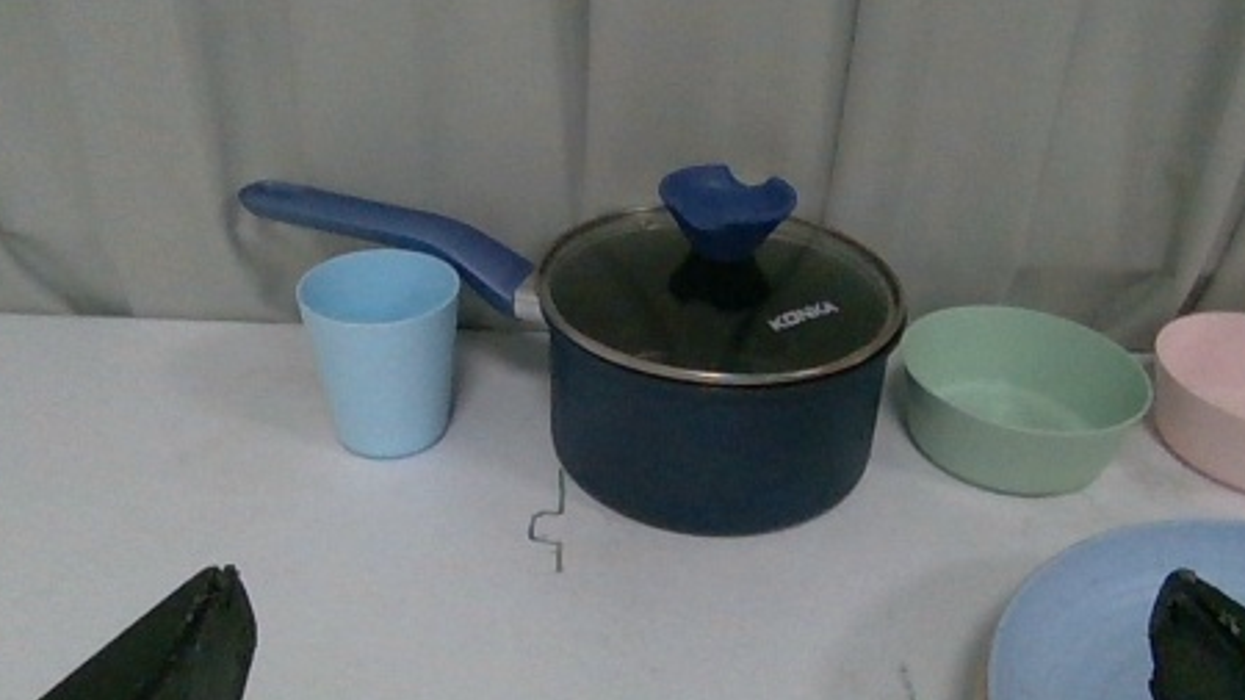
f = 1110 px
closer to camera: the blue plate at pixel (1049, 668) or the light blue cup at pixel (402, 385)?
blue plate
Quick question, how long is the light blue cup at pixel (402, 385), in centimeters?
10.4
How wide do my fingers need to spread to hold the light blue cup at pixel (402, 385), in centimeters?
6.5
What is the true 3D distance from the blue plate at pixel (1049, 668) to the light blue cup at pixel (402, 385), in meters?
0.301
